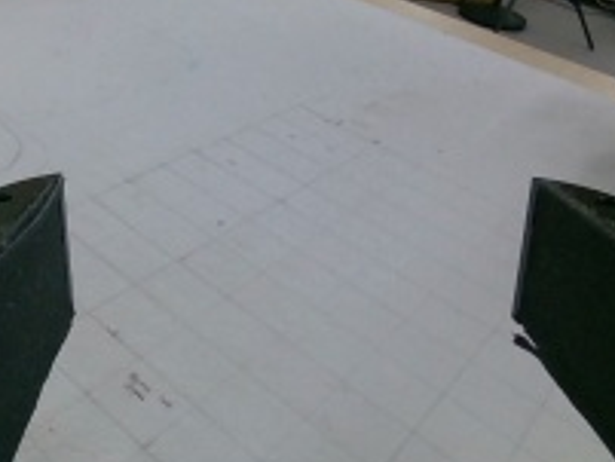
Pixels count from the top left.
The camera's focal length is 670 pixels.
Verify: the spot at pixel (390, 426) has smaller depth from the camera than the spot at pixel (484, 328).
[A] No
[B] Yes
[B]

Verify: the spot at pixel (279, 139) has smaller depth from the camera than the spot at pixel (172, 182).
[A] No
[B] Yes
[A]

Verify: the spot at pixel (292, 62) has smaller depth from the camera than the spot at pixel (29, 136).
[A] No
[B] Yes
[A]

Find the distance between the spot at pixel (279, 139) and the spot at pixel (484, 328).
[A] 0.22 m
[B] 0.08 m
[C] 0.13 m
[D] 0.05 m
[C]

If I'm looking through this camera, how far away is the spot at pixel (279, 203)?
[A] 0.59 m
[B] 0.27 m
[B]

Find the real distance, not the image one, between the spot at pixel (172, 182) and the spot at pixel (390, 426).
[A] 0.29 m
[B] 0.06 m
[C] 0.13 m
[C]

